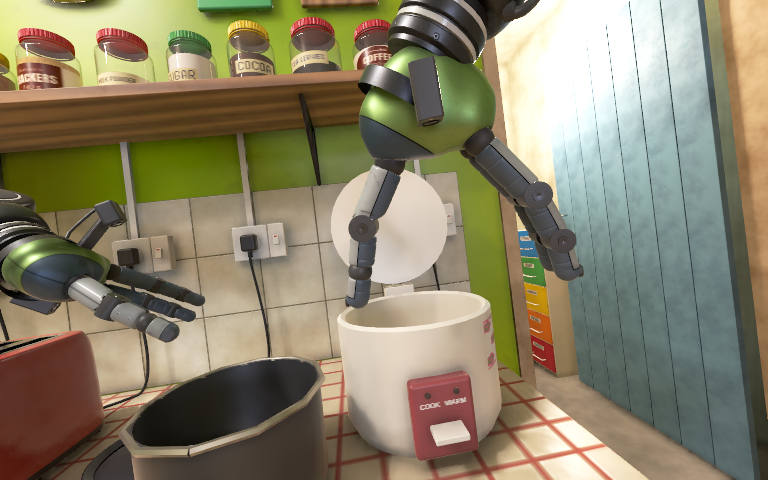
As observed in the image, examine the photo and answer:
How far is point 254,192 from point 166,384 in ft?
1.70

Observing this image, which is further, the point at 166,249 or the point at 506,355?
the point at 506,355

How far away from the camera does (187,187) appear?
0.76m

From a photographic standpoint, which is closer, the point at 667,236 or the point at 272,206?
the point at 272,206

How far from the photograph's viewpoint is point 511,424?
0.45 metres

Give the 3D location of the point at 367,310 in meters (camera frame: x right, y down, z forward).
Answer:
(-0.032, 0.136, 0.591)

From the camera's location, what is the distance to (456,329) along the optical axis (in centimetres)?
39.7

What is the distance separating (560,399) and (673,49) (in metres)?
1.83

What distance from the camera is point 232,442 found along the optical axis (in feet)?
0.92

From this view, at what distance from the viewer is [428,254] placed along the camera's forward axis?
65.6cm

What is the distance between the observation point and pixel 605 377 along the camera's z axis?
5.836 feet

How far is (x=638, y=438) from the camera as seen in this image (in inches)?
57.33

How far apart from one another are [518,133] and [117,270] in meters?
3.13

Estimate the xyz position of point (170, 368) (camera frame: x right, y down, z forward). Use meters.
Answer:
(-0.523, 0.315, 0.748)

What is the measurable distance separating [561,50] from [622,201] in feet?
4.48

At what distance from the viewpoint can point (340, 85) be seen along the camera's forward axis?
596 mm

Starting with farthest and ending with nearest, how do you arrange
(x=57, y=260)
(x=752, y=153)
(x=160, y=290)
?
1. (x=752, y=153)
2. (x=160, y=290)
3. (x=57, y=260)

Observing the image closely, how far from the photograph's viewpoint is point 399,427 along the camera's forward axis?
39.5cm

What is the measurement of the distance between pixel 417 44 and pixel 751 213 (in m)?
1.53

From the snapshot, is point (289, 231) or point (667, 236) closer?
point (289, 231)

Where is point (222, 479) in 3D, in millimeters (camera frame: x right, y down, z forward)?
(-148, 219, 280)

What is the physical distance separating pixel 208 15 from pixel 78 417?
903 mm

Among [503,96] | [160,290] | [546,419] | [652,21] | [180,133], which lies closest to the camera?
[160,290]
